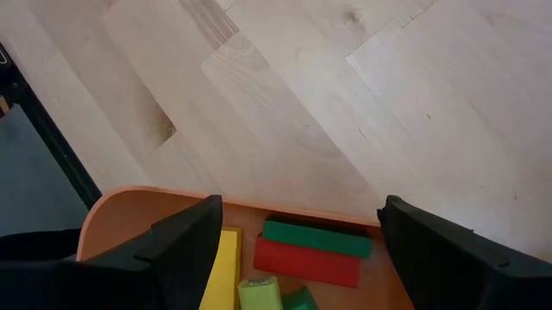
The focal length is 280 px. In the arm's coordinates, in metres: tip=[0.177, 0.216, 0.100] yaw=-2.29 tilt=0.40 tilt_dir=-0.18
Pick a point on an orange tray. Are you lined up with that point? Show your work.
Orange tray: pixel (129, 207)
Going straight down, the gripper lands at: (321, 178)
Error right in the picture: about -0.117 m
Error up in the picture: about -0.016 m
Picture right, in the arm's axes = (cos(yaw), sin(yaw)) = (cos(-2.29), sin(-2.29)) = (-0.659, -0.752)
Picture up, in the arm's axes = (-sin(yaw), cos(yaw)) = (0.752, -0.659)
Move = error right * picture right + error up * picture up = -0.117 * (-0.659, -0.752) + (-0.016) * (0.752, -0.659) = (0.065, 0.099) m
Goal = tip + move = (0.177, 0.216) + (0.065, 0.099) = (0.242, 0.315) m
Distance to move = sqrt(0.065^2 + 0.099^2) = 0.118 m
Lined up (within 0.02 m)? 0.118 >= 0.02, so no
